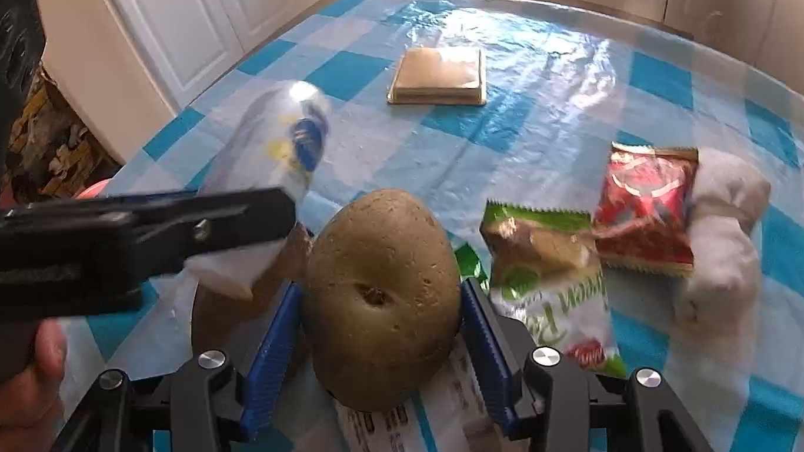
**Splitting the picture with one vertical line so the red wrapper at [645, 206] and the potato at [382, 253] land on different sides, which side gets the red wrapper at [645, 206]: right or left?**
Right

**If someone pokes the right side of the potato at [382, 253] from the camera's perspective, does it slide farther or closer with respect to the green wrapper at [546, 272]?**
Farther

